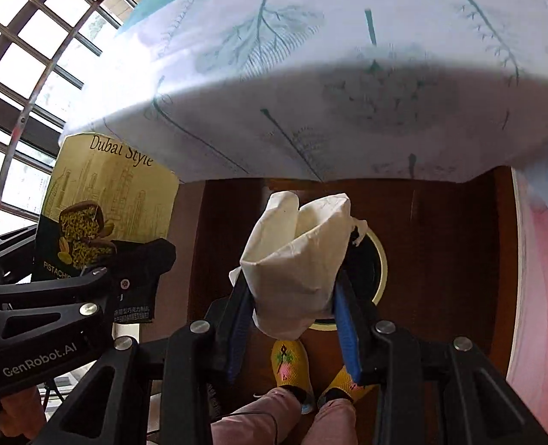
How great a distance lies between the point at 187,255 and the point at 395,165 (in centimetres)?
88.2

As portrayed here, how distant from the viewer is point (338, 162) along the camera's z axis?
0.219 metres

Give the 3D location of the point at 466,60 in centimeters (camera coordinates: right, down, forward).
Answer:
(11.1, -9.4, 10.1)

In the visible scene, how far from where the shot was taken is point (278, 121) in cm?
18.2

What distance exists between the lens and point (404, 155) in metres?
0.188

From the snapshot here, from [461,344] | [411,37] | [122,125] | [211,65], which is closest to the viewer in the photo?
[461,344]

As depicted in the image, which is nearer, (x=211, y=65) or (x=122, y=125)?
(x=211, y=65)

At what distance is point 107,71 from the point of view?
0.285 m

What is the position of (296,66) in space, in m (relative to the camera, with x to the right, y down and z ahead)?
(0.013, -0.097, 0.144)

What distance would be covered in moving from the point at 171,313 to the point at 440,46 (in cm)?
99.8

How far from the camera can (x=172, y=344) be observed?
0.071 meters

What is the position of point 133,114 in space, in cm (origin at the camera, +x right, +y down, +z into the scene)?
(-13.8, -10.0, 21.2)

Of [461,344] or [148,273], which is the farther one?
[148,273]

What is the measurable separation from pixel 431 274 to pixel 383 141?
65.7cm

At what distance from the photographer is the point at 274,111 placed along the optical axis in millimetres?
173

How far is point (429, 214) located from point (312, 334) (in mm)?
523

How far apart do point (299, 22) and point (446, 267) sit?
753 mm

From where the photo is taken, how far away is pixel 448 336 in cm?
60.1

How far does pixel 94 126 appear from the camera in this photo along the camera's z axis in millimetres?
246

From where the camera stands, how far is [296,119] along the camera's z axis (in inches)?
6.94

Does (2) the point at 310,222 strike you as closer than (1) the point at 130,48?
Yes

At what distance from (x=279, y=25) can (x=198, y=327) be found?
20.3 cm

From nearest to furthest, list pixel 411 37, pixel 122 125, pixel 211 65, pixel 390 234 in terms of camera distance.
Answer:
1. pixel 411 37
2. pixel 211 65
3. pixel 122 125
4. pixel 390 234
